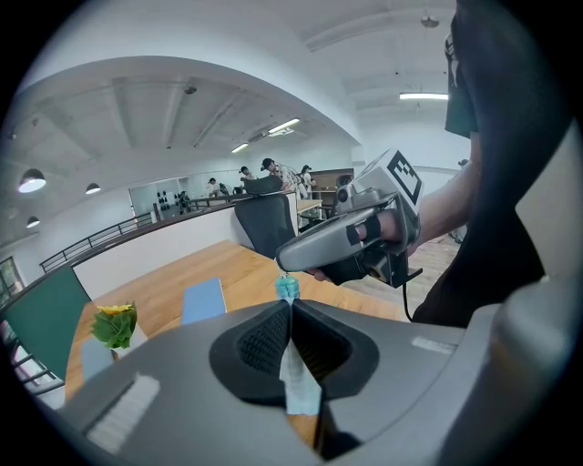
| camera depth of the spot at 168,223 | 0.6 metres. |
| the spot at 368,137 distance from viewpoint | 3.2 metres. |
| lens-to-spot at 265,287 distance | 0.5 metres. |
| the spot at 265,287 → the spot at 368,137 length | 4.6 metres. |
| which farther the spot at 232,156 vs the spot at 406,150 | The spot at 232,156. |
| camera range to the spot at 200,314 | 0.3 metres. |
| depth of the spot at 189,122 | 2.8 metres. |
